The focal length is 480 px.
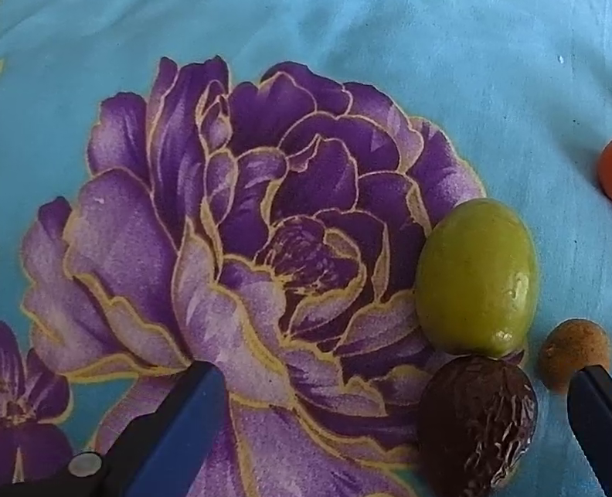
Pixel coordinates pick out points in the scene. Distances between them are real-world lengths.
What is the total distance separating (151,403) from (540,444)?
0.404 feet

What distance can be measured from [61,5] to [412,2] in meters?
0.18

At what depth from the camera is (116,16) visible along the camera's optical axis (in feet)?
0.63

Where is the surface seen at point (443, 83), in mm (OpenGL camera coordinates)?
(59, 74, -195)

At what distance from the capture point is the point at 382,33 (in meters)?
0.20

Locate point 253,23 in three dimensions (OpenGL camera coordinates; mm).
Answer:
(-27, 101, -198)

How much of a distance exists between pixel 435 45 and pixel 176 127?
127mm

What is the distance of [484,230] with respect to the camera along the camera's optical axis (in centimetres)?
13.2

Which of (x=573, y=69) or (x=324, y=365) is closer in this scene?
(x=324, y=365)

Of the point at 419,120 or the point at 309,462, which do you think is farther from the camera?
the point at 419,120

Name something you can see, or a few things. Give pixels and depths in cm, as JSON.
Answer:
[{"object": "wrinkled dark fruit", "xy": [477, 432], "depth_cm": 11.2}, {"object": "big green fruit", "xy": [477, 277], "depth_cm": 12.7}]

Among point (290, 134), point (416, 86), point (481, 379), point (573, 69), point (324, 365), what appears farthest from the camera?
point (573, 69)

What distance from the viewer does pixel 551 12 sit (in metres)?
0.23

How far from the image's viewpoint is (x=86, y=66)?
176 millimetres

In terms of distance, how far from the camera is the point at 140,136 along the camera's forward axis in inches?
6.51

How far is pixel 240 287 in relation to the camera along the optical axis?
146 millimetres

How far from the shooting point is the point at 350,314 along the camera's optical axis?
14.6cm

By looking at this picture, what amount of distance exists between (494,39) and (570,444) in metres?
0.20
